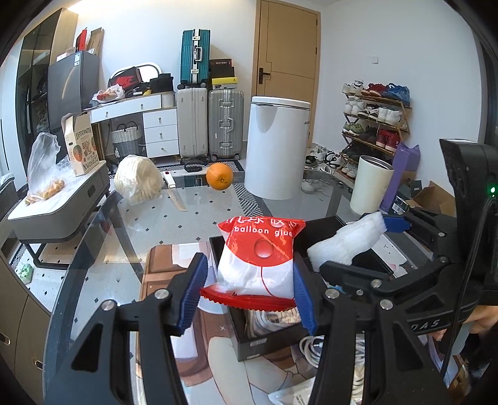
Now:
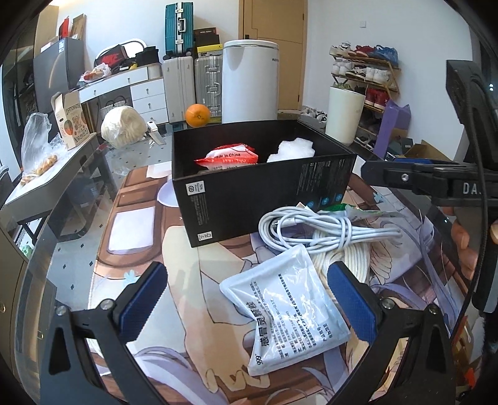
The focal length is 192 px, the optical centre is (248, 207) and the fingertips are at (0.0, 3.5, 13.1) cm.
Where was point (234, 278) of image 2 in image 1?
[282, 393]
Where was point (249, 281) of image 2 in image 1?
[295, 395]
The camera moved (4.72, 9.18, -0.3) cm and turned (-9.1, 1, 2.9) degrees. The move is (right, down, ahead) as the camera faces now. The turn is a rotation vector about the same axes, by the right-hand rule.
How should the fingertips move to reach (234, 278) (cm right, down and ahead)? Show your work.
In image 1: (282, 393)
Lens distortion: too large to triangulate
Estimated depth ≈ 13.3 cm
Right of the camera ≈ -1.0 cm
Down from the camera ≈ 5.3 cm
Offset = (right, down, depth) - fingertips = (-1.0, 5.3, 13.3) - (0.0, 3.5, 13.1) = (-1.0, 1.8, 0.2) cm
Between the fingers? maybe
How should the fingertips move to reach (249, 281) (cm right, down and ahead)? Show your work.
In image 1: (295, 395)
Lens distortion: too large to triangulate
Estimated depth ≈ 13.0 cm
Right of the camera ≈ 0.1 cm
Down from the camera ≈ 5.3 cm
Offset = (right, down, depth) - fingertips = (0.1, 5.3, 13.0) - (0.0, 3.5, 13.1) = (0.1, 1.8, -0.1) cm
Between the fingers? maybe
